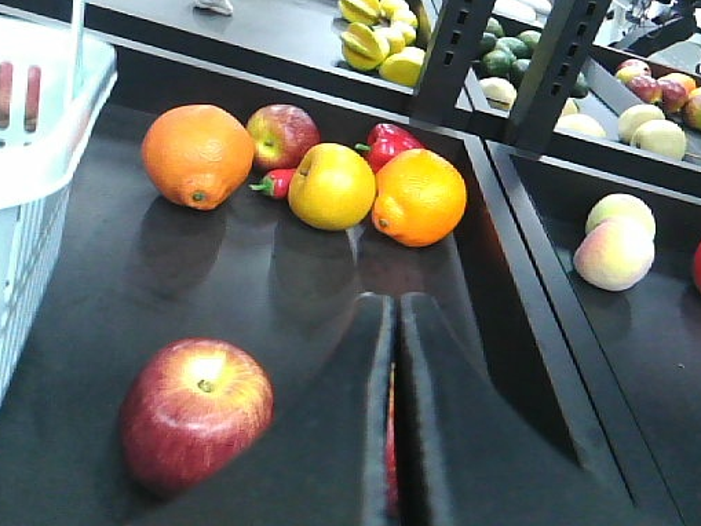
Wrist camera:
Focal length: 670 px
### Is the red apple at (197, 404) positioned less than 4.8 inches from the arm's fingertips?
no

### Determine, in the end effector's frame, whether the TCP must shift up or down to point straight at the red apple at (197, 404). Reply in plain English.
You'd move down.

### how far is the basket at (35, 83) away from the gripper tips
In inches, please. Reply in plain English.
I estimate 16.1 inches.

